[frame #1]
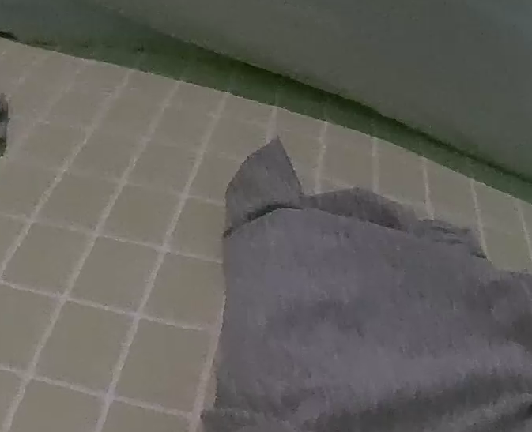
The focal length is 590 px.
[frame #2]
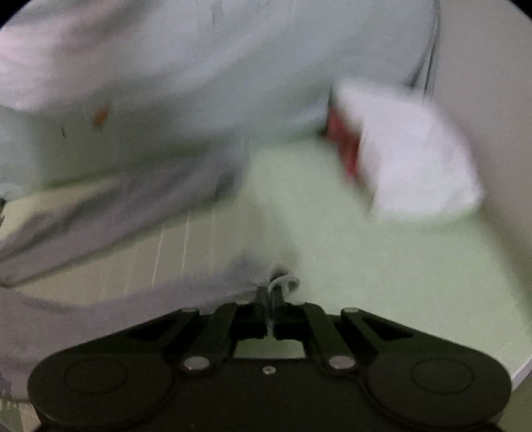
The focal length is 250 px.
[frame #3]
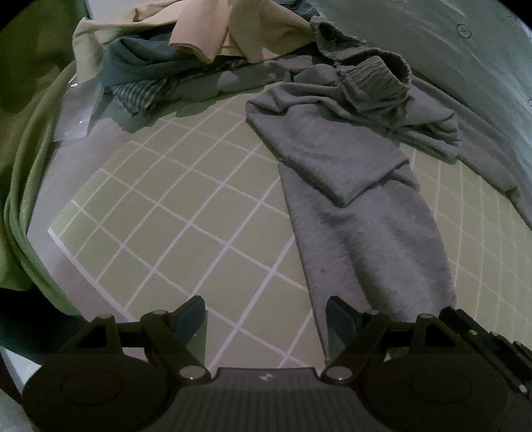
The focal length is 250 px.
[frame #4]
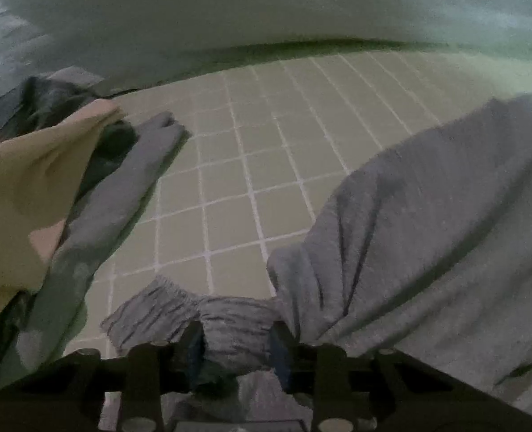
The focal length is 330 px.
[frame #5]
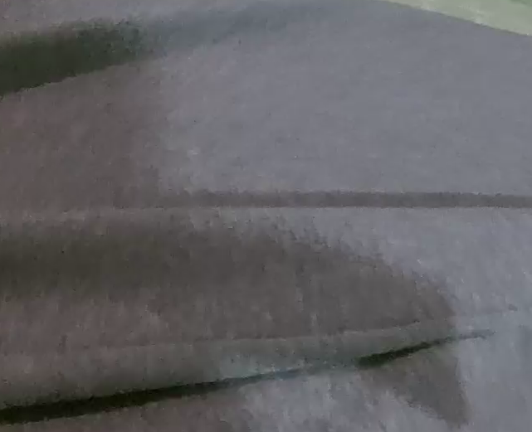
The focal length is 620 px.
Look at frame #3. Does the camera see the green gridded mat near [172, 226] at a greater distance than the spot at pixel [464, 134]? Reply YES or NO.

NO

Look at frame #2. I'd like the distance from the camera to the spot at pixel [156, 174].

17.3 inches

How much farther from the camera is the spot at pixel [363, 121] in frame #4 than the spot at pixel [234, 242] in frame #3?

4.3 inches

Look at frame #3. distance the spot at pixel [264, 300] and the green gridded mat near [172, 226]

3.6 inches

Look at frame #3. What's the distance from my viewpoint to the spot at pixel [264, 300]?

6.5 inches

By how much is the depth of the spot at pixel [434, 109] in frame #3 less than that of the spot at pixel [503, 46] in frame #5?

5.2 inches

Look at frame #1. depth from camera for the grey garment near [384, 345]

9.2 inches

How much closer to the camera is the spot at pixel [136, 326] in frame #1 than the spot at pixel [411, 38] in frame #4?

4.6 inches

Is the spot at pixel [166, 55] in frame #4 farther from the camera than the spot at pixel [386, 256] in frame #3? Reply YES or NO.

YES

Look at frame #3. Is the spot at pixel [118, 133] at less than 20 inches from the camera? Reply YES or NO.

YES

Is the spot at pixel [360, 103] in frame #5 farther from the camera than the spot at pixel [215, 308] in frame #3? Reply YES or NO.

YES

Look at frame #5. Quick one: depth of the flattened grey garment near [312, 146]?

9.8 inches

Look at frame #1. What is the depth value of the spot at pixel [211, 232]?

12.6 inches

